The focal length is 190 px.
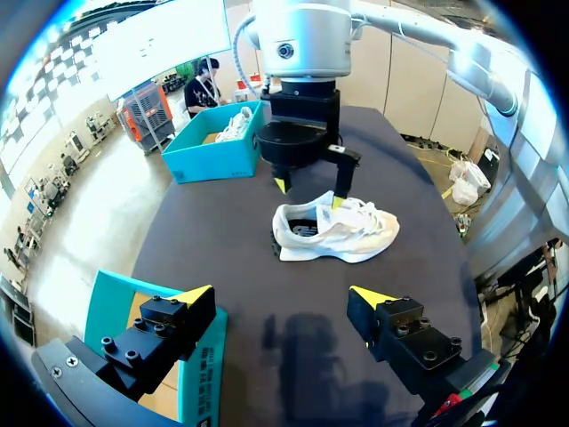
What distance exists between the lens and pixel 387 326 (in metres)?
0.060

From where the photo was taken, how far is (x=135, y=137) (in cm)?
219.3

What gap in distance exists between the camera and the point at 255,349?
294mm

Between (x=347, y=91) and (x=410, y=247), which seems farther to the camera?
(x=347, y=91)

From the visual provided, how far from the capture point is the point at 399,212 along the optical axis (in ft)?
1.484

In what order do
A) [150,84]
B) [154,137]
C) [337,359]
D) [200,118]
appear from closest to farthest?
[337,359], [200,118], [154,137], [150,84]

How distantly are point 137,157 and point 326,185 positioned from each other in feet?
12.240

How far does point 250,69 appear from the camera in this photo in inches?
73.81

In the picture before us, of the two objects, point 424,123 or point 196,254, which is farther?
point 424,123

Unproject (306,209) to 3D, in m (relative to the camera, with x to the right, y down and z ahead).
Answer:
(0.049, -0.018, 0.386)

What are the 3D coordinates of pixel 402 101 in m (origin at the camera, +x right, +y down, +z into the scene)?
(1.465, -1.421, 1.624)

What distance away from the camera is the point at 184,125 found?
299.6 cm

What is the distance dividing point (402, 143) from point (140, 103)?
70.26 inches

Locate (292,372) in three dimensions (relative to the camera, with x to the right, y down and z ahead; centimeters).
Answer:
(1.9, 28.5, 26.1)

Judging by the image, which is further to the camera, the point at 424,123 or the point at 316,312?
the point at 424,123

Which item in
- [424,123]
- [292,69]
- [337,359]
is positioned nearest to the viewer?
[292,69]

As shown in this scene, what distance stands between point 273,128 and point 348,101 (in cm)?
226.3

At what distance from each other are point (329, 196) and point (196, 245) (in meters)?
0.346

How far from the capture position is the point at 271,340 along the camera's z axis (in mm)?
305

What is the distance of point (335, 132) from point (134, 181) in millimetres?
3073

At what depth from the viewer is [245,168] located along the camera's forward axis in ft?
1.834

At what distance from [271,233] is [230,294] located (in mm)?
172

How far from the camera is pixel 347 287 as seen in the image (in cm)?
35.4
